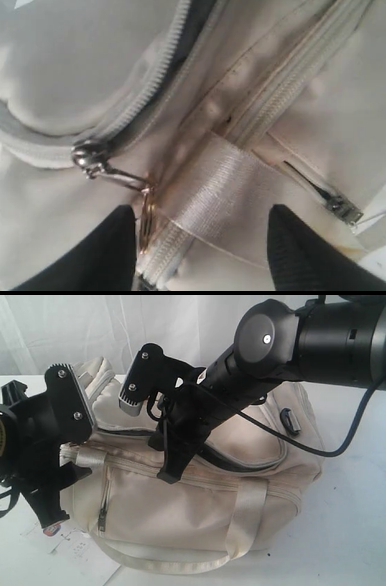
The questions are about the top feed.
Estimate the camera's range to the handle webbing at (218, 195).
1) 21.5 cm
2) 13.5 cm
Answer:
2)
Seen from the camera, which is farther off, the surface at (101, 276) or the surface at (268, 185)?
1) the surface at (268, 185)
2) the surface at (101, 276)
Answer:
1)
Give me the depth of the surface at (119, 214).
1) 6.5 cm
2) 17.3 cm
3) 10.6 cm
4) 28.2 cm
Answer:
3)
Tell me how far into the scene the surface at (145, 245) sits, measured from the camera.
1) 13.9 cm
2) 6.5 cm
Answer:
1)
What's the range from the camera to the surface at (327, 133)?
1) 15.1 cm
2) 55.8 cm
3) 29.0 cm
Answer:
1)
